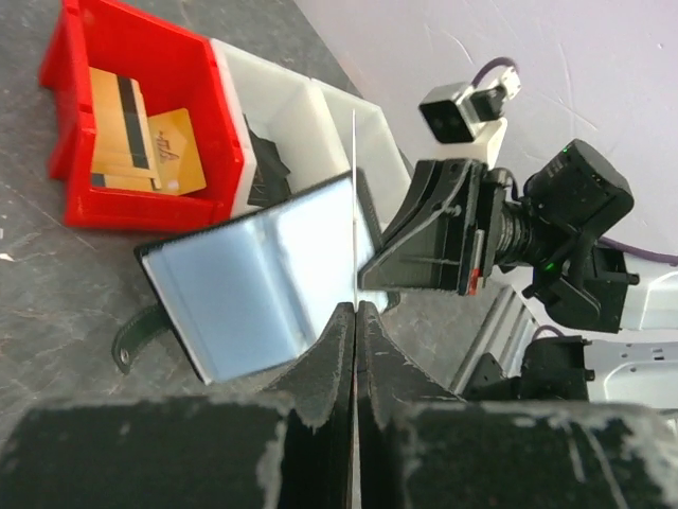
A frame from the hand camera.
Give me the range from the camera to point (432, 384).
It's 0.081 meters away.
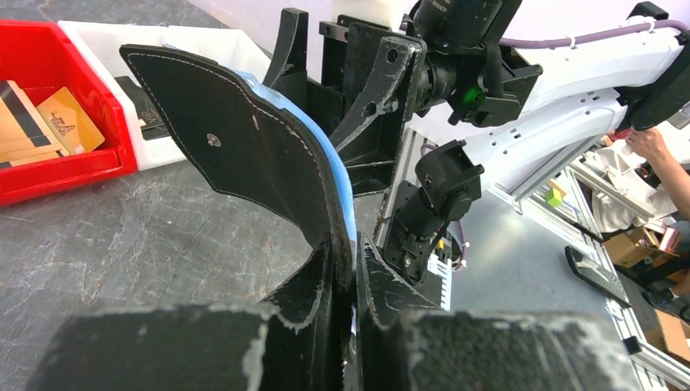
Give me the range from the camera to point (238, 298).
It's 0.356 meters away.
